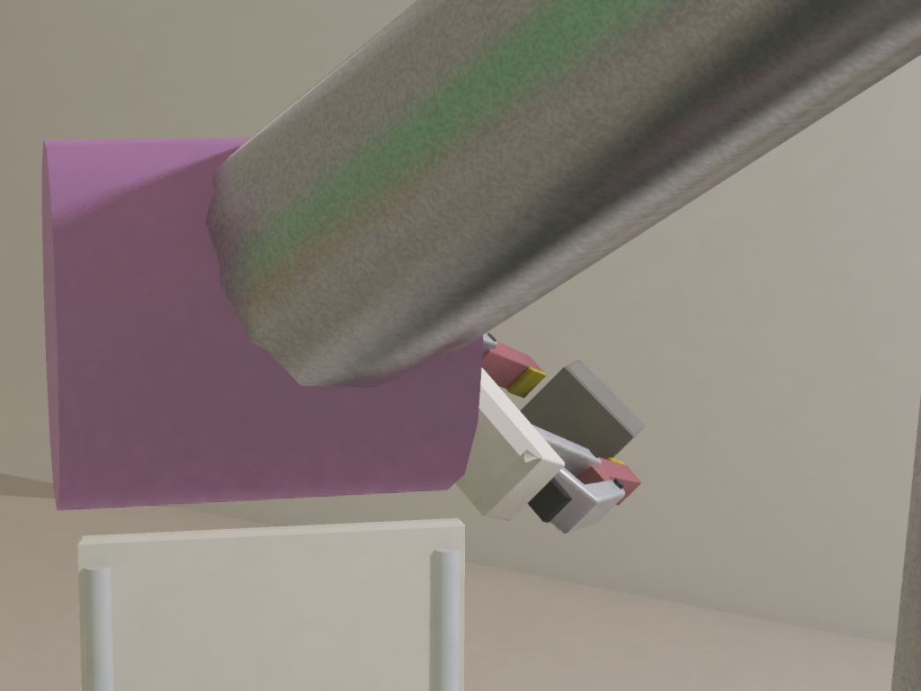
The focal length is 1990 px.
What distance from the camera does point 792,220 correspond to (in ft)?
14.531

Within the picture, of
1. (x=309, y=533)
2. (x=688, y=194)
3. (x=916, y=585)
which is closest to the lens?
(x=916, y=585)

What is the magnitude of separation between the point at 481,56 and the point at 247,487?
0.154m

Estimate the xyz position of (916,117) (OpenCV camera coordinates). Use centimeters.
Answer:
(97.2, -48.5, 423.8)

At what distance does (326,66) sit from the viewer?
16.653ft

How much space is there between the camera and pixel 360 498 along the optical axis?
521.4 centimetres

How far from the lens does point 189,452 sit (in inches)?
20.81

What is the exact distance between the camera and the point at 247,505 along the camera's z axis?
5.433 metres

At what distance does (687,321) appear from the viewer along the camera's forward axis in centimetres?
461.0

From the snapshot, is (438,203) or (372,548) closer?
(438,203)

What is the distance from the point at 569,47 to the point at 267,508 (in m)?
5.014

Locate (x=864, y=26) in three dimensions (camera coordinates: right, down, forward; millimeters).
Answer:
(84, -66, 412)

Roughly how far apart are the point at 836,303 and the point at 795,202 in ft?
0.790

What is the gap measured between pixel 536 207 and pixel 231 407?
0.109m

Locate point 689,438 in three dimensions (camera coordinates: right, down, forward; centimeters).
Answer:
(53.5, 21.7, 465.1)

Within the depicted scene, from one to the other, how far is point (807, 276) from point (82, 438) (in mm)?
4012

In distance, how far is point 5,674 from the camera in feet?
13.800

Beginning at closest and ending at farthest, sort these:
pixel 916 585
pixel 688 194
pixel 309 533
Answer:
pixel 916 585 < pixel 688 194 < pixel 309 533

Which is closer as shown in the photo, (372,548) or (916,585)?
(916,585)

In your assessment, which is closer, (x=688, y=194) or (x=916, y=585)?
(x=916, y=585)

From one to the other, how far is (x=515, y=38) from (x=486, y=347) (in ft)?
1.062

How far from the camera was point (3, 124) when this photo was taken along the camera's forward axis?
5.739 m

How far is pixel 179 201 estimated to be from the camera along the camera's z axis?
52.4 centimetres
